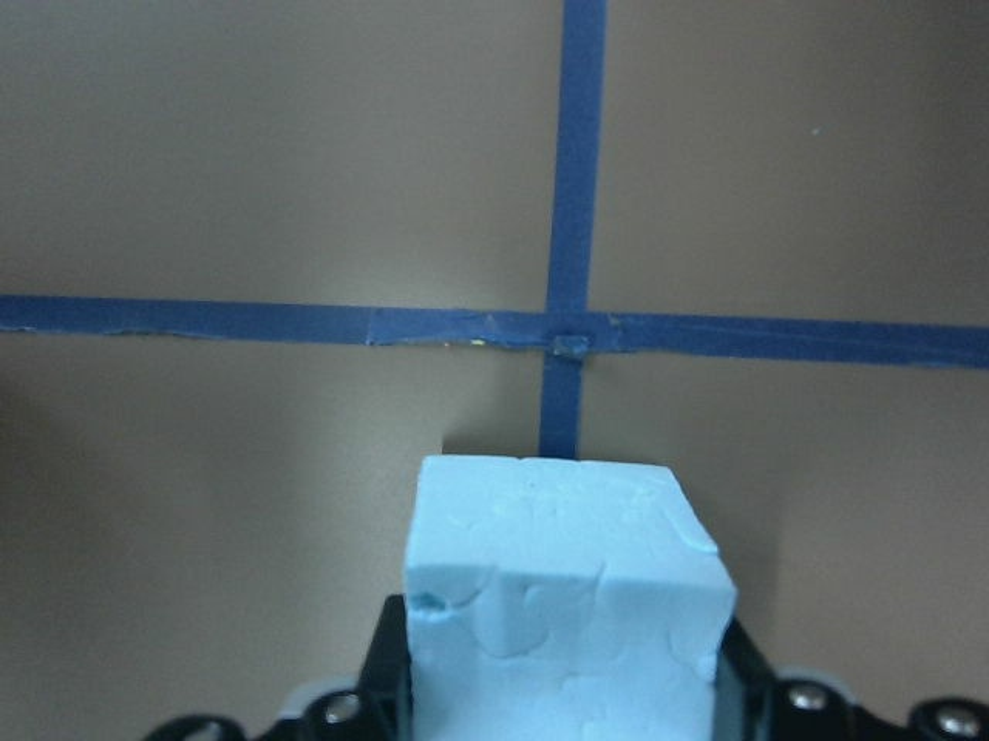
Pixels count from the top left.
### I need to know whether the block is less than 2 cm from the hand's fingertips.
no

